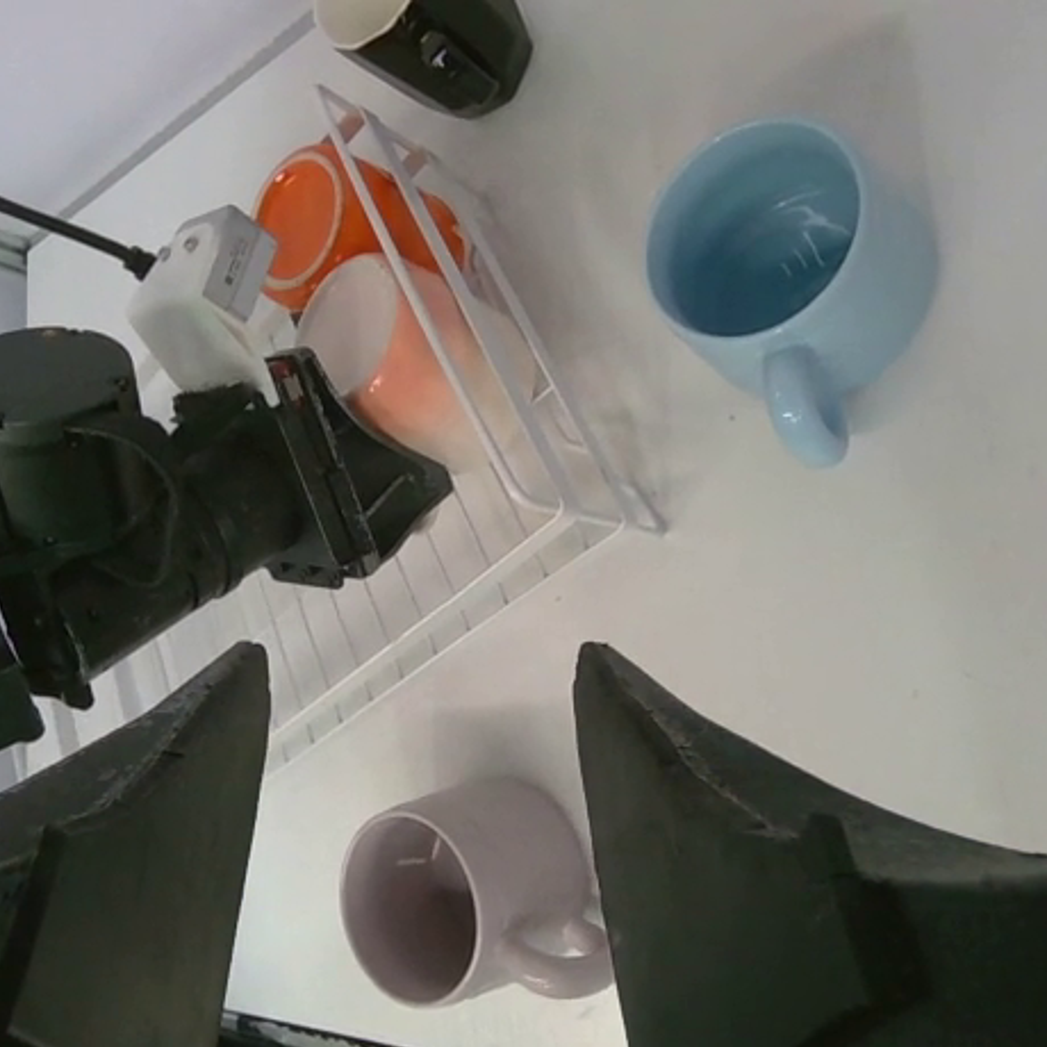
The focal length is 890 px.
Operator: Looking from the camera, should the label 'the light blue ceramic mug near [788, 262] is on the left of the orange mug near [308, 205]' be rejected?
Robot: yes
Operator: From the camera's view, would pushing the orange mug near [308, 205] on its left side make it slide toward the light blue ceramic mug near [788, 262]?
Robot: yes
